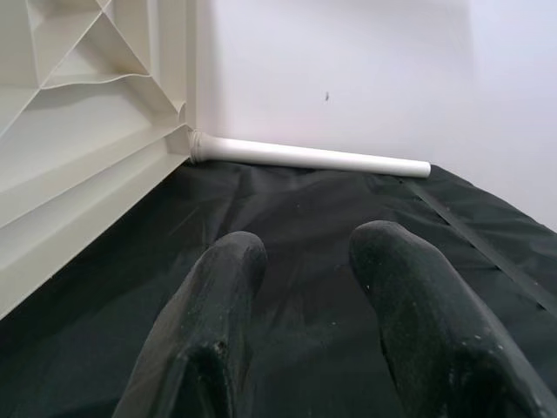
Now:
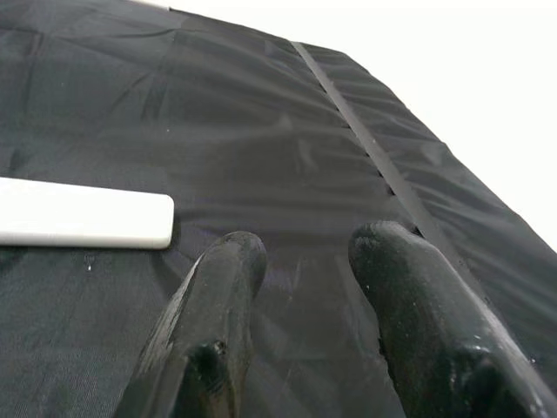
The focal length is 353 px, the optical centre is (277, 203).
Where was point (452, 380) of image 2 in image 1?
on the gripper
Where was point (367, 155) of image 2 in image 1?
[543, 307]
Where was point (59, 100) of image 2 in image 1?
hidden
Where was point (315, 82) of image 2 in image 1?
[436, 217]
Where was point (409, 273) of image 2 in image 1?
on the gripper
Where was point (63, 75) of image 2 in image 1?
hidden
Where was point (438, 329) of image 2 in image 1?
on the gripper
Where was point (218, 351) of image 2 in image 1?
on the gripper
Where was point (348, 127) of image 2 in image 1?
[500, 270]
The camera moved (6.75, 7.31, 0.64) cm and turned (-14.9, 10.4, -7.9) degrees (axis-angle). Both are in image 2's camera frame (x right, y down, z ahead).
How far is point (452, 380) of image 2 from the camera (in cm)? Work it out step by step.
Match in image 1: it moves with the camera, so can't triangulate
Depth ≈ 5.7 cm
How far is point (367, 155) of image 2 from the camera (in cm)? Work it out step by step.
Match in image 1: (543, 307)
Lens distortion: small
With the camera's turn undone = (543, 307) rotated by (14.9, -10.4, 7.9) degrees = (436, 233)
Parallax in y = 233 − 155 = 78 px
Pixels from centre = 233 − 203 = 30 px
Depth = (focal length × move down − pixels from centre × move ahead) ÷ parallax = (353 × 7.31 − 30 × 0.64) ÷ 78 = (2580.43 − 19.2) ÷ 78 = 2561.23 ÷ 78 = 32.8 cm
